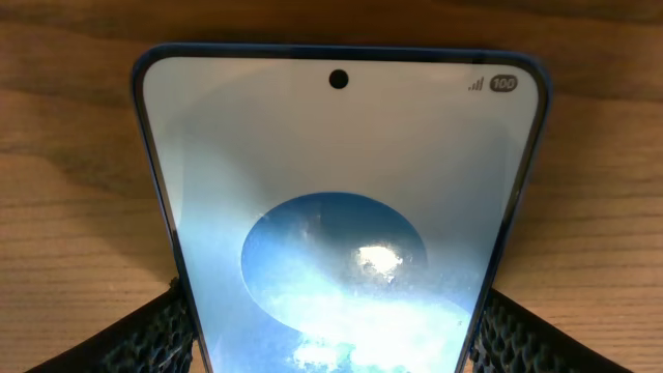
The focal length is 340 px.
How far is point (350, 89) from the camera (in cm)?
6.1
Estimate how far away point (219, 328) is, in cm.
8.9
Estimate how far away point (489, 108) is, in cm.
6.3
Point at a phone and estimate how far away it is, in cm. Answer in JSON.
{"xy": [339, 154], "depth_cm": 6.7}
